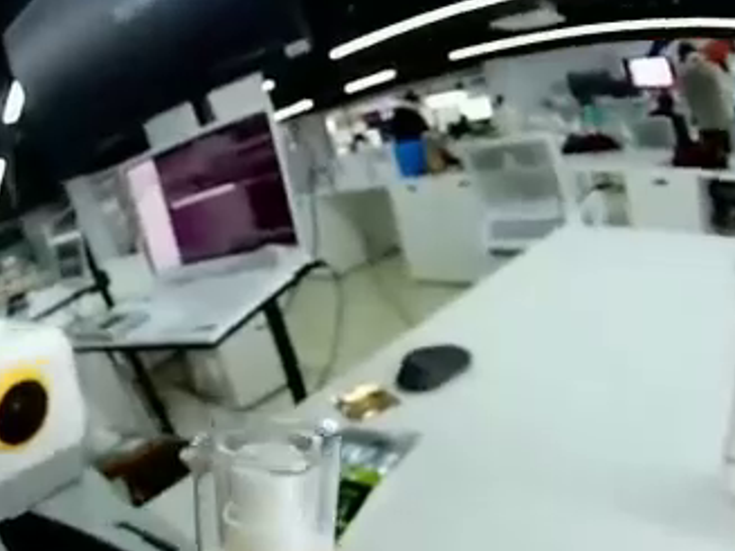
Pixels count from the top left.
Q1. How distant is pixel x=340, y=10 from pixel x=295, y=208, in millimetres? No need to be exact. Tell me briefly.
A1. The Euclidean distance from pixel x=295, y=208 to pixel x=340, y=10 measures 4236 mm.

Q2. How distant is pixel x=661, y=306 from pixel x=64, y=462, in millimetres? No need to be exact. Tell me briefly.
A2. The Euclidean distance from pixel x=64, y=462 to pixel x=661, y=306 measures 748 mm.

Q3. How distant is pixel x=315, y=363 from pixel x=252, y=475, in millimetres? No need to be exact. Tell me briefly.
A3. The Euclidean distance from pixel x=252, y=475 to pixel x=315, y=363 measures 2414 mm.

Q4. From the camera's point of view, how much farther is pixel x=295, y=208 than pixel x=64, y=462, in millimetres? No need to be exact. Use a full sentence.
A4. The camera's distance to pixel x=295, y=208 is greater than its distance to pixel x=64, y=462 by 569 mm.

